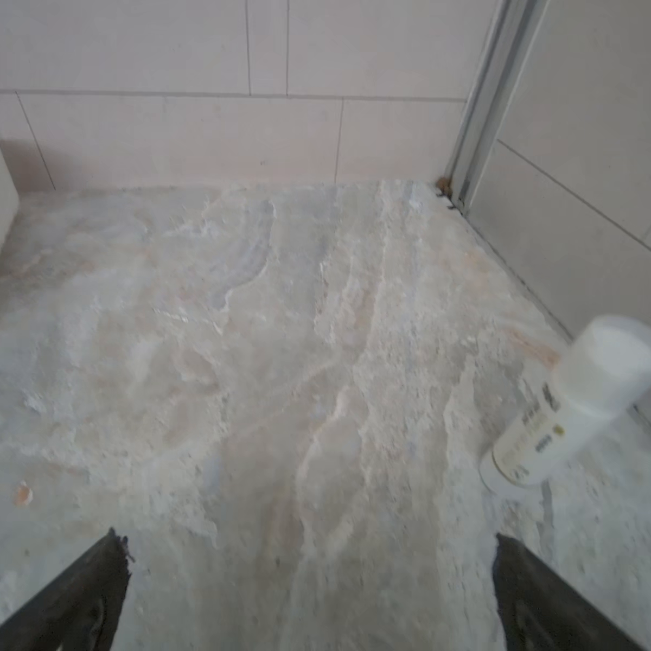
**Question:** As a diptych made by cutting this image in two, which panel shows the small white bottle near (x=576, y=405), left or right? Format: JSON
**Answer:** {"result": "right"}

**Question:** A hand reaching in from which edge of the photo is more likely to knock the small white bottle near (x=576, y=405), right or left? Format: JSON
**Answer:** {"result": "right"}

